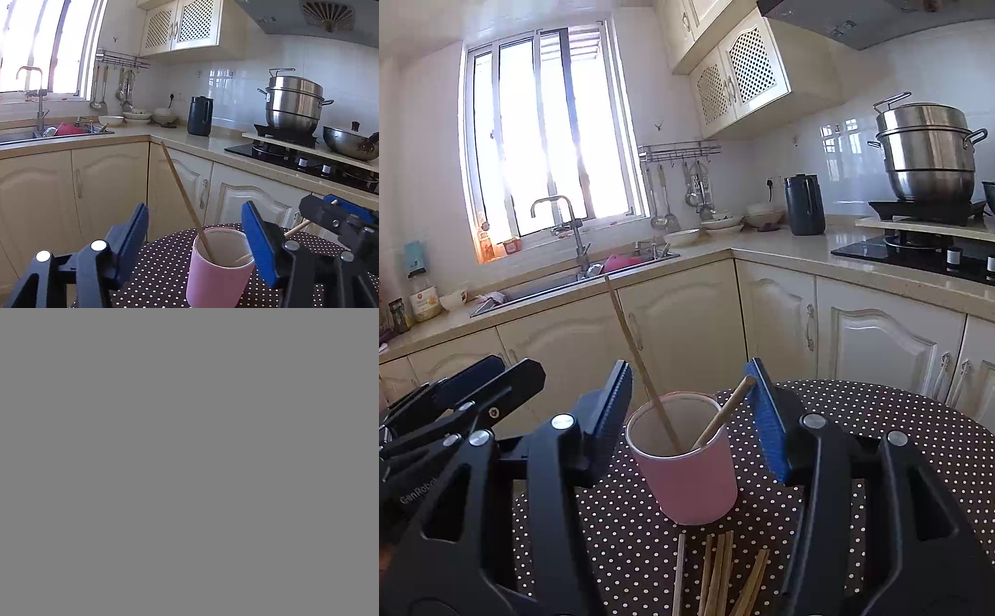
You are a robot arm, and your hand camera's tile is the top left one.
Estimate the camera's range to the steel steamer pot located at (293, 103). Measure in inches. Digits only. 29.7
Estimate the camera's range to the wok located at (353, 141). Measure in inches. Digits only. 22.1
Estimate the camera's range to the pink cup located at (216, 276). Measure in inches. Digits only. 7.4
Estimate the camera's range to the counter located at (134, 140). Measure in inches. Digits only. 38.2
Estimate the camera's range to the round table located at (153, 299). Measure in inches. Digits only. 9.1
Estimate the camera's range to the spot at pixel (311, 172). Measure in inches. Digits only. 24.9
